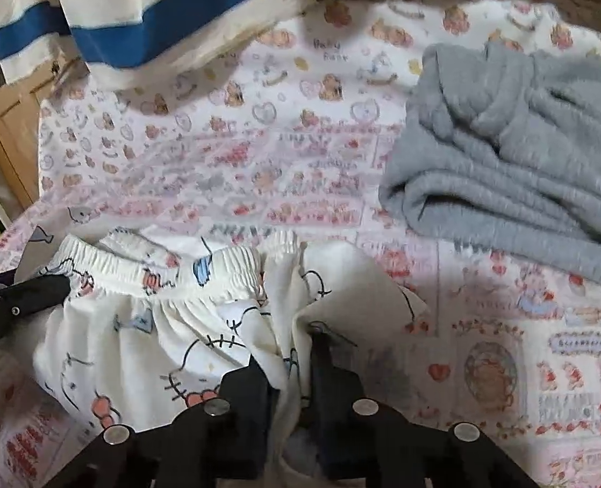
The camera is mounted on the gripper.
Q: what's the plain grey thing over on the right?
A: it's a piece of thick, soft-looking fabric that's been folded up.
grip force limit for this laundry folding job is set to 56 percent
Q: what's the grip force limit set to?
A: 56 percent
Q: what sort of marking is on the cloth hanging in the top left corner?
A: it has a wide blue stripe on a whitish background.
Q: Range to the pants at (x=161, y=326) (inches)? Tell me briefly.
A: Relative to the camera, the pants at (x=161, y=326) sits at a depth of 5 in.
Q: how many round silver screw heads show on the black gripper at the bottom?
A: four of them
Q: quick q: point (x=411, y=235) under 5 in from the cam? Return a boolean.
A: False
